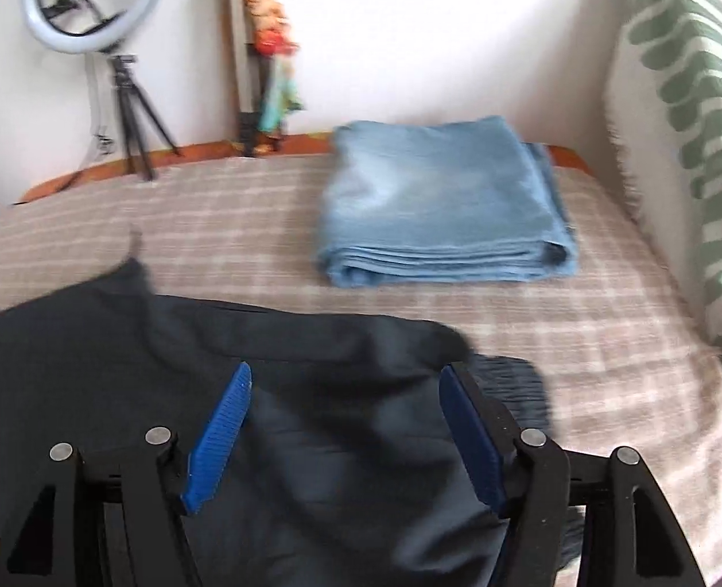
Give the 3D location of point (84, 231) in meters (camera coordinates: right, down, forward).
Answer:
(-0.388, -0.082, 0.379)

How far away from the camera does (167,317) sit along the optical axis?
9.75 inches

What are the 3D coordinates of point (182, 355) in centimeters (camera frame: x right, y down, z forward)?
(-13.4, 4.8, 24.1)

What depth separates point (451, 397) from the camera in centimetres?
10.0

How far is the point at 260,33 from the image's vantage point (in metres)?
0.340

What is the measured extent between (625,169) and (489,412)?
470 mm

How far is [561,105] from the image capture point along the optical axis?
1.476ft

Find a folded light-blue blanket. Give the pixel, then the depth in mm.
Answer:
(433,200), 340 mm

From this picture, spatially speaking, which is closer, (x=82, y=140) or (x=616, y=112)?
(x=616, y=112)

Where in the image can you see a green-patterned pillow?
(714, 172)

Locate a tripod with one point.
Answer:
(125,79)

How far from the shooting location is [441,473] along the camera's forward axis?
17.8 centimetres

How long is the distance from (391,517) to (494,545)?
64mm

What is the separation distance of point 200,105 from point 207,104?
1.2 centimetres

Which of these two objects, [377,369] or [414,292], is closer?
[377,369]

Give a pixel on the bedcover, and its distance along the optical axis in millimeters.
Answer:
(600, 350), 250 millimeters

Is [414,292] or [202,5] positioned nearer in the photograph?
[414,292]

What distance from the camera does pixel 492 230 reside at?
0.292 m

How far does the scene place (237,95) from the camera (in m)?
0.398

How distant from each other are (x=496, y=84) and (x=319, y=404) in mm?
503

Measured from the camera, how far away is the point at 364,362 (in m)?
0.222
